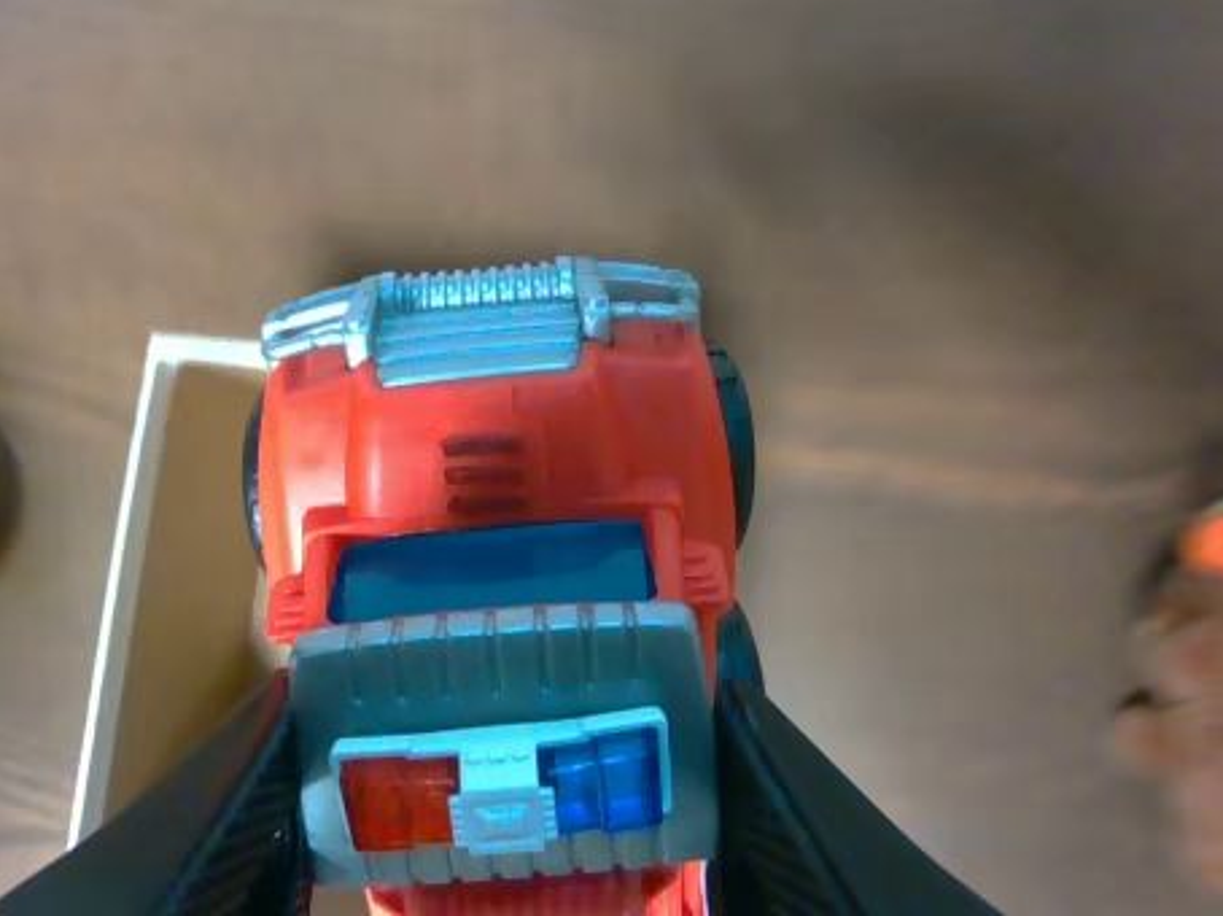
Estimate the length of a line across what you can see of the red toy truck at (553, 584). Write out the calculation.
Physical size: about 4.9 cm
Edges: (270, 584), (731, 584)
Size in pixels = 731 - 270 = 461 px
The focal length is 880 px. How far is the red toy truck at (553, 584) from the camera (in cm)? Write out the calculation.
Distance from the camera = focal length * physical size / size in pixels = 880 * 4.9 / 461 = 9.4 cm
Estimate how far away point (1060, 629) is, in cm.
32.2
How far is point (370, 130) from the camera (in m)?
0.392
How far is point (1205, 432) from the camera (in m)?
0.319
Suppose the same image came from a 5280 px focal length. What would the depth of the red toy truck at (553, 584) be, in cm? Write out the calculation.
Distance from the camera = focal length * physical size / size in pixels = 5280 * 4.9 / 461 = 56.1 cm
